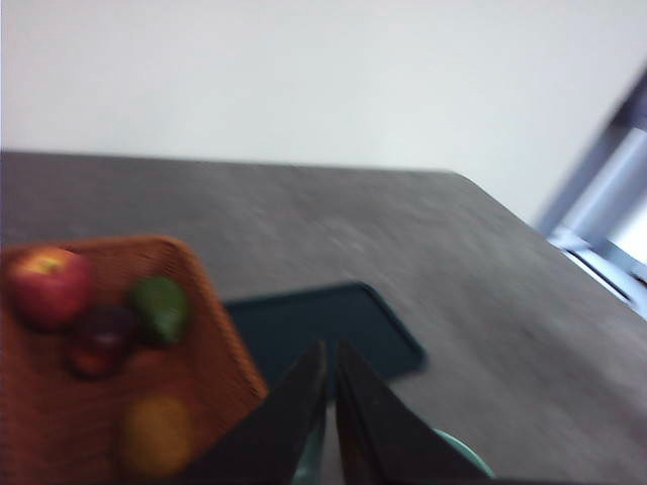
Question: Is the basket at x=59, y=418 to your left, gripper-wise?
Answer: yes

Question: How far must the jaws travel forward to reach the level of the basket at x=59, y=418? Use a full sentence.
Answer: Counting only the direction the gripper points, the basket at x=59, y=418 is ahead of the jaw tips by 19.9 centimetres.

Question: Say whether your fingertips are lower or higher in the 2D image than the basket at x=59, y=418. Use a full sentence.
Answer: In the 2D image, the fingertips appear higher than the basket at x=59, y=418.

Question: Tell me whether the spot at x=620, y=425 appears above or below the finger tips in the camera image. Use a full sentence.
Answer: The spot at x=620, y=425 appears below the finger tips in the camera image.

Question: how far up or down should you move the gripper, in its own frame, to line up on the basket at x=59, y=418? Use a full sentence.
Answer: The up/down move of the end effector in its own frame that lines it up with the basket at x=59, y=418 is 19.8 centimetres down.

